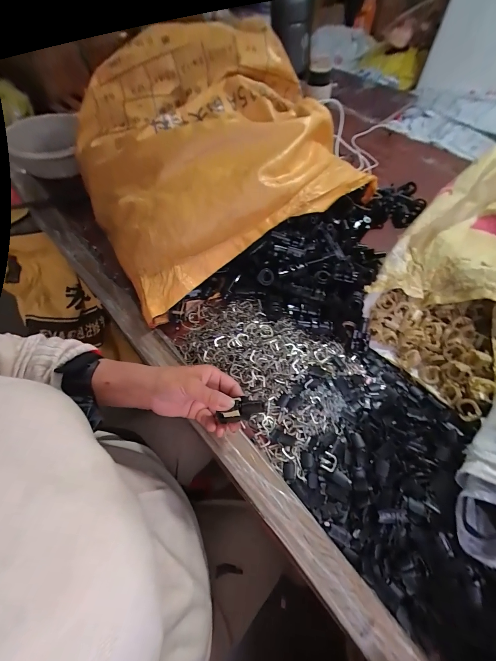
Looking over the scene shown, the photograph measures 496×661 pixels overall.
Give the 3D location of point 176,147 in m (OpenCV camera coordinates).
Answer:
(-0.120, -0.307, 0.467)

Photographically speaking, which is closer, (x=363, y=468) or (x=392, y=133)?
(x=363, y=468)

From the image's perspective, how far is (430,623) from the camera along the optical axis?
10.40 inches

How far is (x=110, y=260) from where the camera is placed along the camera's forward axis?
564 mm

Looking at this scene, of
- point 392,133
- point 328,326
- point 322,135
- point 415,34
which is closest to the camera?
point 328,326

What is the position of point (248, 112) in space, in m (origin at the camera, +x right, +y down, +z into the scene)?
(0.002, -0.408, 0.519)

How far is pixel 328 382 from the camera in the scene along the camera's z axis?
38.3cm

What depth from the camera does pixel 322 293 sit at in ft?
1.410

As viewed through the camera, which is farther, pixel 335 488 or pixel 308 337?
pixel 308 337

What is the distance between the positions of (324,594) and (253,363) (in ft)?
0.830

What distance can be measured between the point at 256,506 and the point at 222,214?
0.404m

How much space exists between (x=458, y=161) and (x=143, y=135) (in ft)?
2.499

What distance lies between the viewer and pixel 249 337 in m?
0.408

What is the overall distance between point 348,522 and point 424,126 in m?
1.084

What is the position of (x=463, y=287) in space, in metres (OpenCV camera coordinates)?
(0.300, -0.059, 0.387)

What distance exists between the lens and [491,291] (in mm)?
364

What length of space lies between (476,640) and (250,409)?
28.8 centimetres

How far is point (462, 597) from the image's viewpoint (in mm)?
267

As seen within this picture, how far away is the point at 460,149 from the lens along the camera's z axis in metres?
0.793

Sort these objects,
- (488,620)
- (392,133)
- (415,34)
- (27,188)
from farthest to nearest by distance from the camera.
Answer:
(415,34) → (392,133) → (27,188) → (488,620)

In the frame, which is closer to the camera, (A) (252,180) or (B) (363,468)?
(B) (363,468)

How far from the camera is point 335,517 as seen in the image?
0.306m

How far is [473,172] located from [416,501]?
51.7 cm
